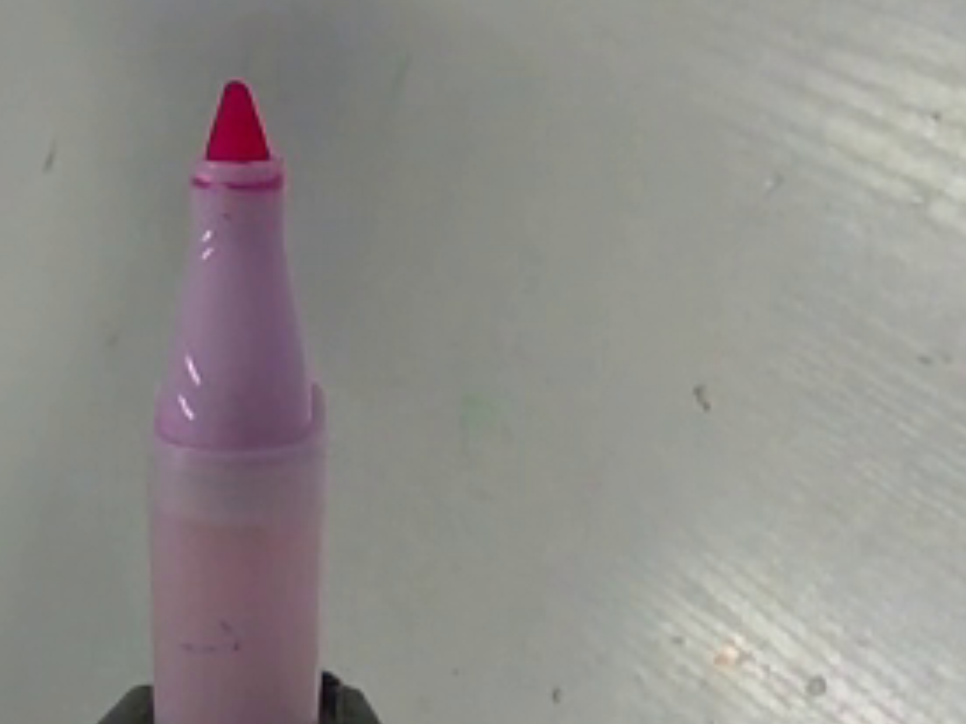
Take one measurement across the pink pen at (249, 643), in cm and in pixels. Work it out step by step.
Physical size ~ 1.3 cm
Opposite edges: (155, 643), (316, 643)
Size in the image = 316 - 155 = 161 px
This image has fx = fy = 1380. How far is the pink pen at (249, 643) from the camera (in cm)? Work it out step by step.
Depth = focal length * physical size / size in the image = 1380 * 1.3 / 161 = 11.1 cm
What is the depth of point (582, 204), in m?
0.315
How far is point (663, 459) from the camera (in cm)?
29.8
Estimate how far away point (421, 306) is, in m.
0.352
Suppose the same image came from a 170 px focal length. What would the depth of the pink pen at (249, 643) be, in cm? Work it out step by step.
Depth = focal length * physical size / size in the image = 170 * 1.3 / 161 = 1.4 cm
